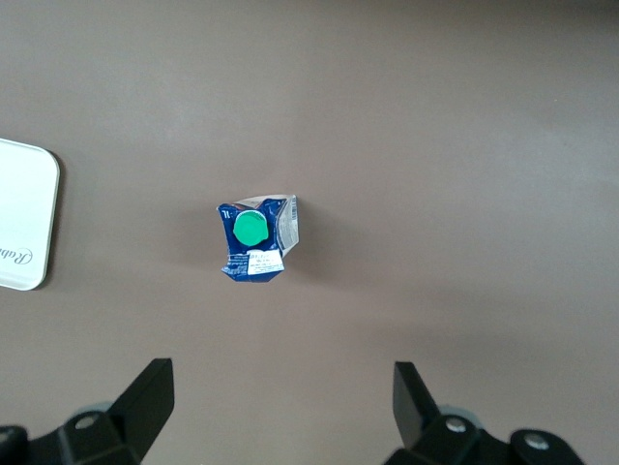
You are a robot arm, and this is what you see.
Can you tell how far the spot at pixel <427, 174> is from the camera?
approx. 53.4 cm
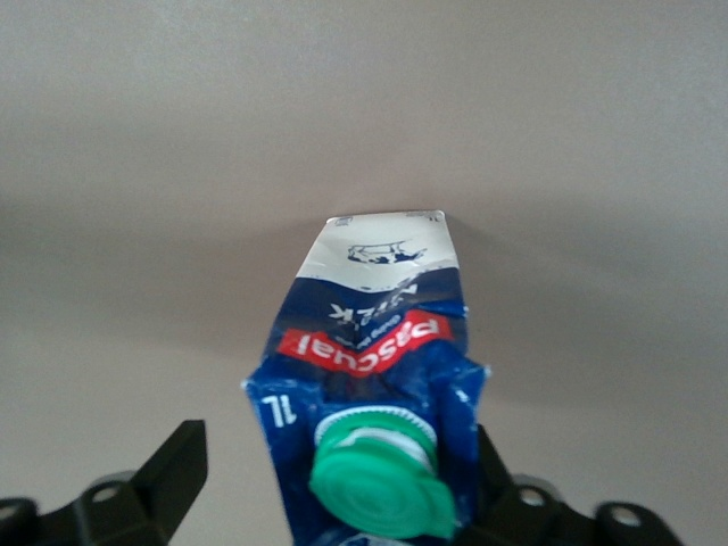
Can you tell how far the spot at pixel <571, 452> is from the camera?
approx. 32.5 cm
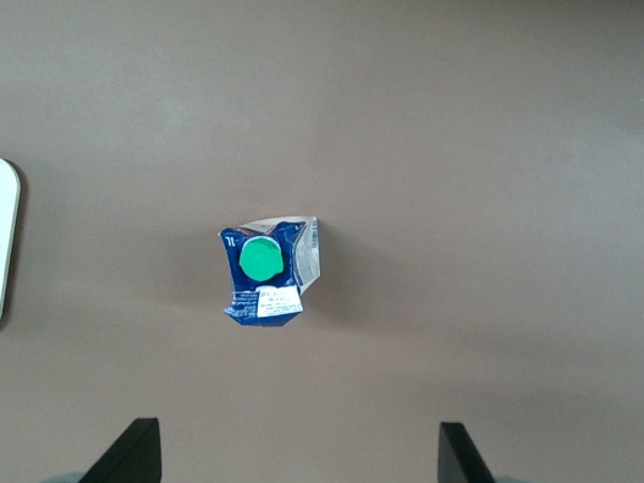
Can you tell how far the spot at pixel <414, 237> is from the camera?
approx. 54.5 cm
